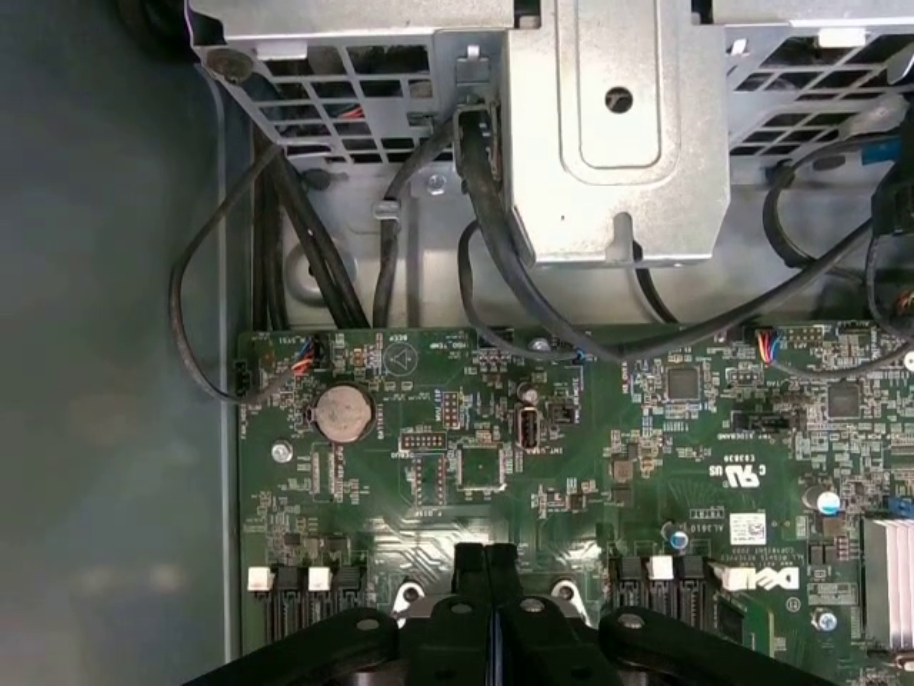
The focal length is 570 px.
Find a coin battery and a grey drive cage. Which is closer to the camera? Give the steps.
Coin battery: at (344, 415), depth ≈ 20.0 cm
Grey drive cage: at (613, 130), depth ≈ 12.4 cm
Depths: 12.4 < 20.0
Answer: grey drive cage
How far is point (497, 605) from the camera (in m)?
0.118
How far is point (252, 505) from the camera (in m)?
0.206
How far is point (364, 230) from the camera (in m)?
0.226
